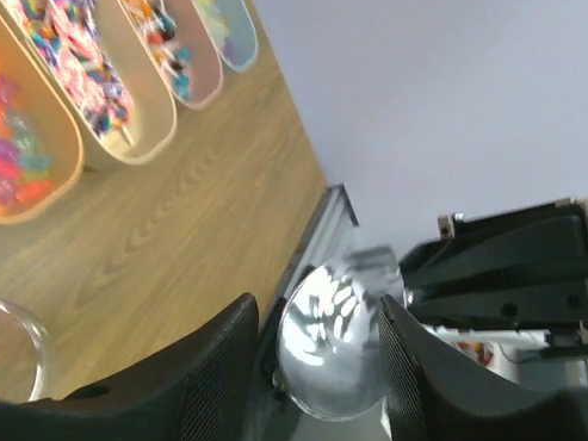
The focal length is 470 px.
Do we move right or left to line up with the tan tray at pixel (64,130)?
Left.
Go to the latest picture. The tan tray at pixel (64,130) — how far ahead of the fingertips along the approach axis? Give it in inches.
7 inches.
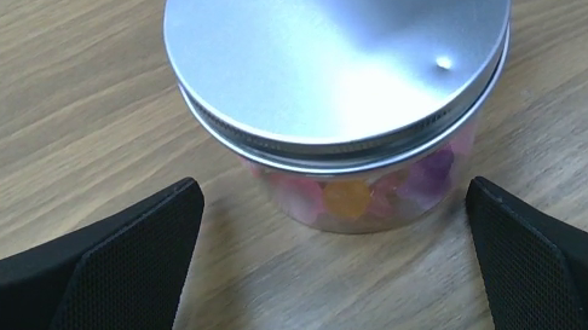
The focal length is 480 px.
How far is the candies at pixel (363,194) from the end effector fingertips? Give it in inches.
1 inch.
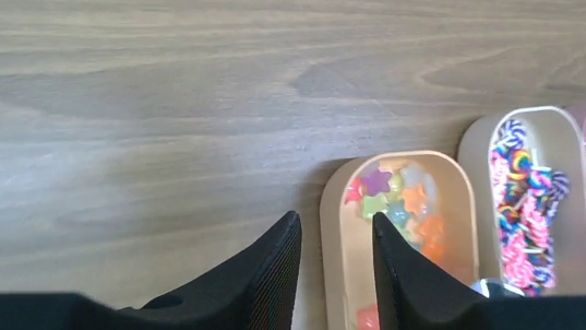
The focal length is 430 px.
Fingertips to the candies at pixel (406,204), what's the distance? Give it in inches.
7 inches.
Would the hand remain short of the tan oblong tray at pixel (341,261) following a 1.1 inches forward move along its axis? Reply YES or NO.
YES.
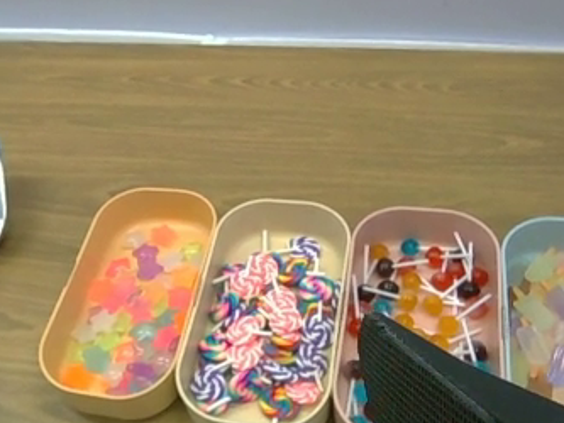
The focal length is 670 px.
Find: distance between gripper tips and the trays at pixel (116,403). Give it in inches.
12 inches.
